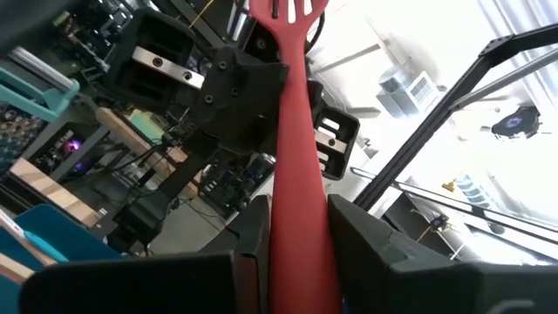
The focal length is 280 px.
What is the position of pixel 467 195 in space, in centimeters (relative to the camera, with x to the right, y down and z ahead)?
(221.1, 42.6, 330.9)

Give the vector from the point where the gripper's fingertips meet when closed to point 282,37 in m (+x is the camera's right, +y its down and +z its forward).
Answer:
(-0.009, -0.096, 0.068)

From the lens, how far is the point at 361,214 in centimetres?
8.7

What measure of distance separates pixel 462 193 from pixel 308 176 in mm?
3861

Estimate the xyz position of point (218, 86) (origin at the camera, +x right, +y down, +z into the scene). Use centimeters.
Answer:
(-4.1, -4.8, 18.7)

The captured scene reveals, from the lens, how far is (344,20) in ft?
10.634

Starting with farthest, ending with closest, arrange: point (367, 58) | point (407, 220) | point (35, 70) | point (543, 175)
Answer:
point (407, 220) > point (367, 58) > point (543, 175) > point (35, 70)

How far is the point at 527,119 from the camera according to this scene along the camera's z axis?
7.503 ft

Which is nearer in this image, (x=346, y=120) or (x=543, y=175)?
(x=346, y=120)

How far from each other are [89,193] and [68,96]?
196.8cm

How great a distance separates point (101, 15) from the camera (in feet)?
12.844

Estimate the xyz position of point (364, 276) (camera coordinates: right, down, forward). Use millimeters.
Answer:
(22, 30, 73)

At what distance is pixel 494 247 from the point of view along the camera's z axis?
3.971m

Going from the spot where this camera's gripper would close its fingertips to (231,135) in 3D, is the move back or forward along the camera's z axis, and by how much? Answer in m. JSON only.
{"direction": "forward", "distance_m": 0.087}

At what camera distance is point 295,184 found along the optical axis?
0.324 ft

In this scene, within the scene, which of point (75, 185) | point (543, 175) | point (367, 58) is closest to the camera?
point (75, 185)

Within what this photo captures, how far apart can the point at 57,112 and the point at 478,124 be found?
346.0cm

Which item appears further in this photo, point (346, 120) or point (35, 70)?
point (35, 70)

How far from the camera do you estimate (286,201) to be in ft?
0.310

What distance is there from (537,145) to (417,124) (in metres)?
1.012

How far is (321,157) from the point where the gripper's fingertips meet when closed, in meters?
0.142

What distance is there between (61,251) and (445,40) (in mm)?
2906

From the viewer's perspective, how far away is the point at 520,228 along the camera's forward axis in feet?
7.951

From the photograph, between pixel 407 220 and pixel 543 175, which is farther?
pixel 407 220

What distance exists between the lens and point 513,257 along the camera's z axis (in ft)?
12.320

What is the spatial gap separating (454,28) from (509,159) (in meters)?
1.489

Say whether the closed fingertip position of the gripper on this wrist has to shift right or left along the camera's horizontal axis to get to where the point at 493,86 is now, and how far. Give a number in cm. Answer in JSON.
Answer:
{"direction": "right", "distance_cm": 48.9}
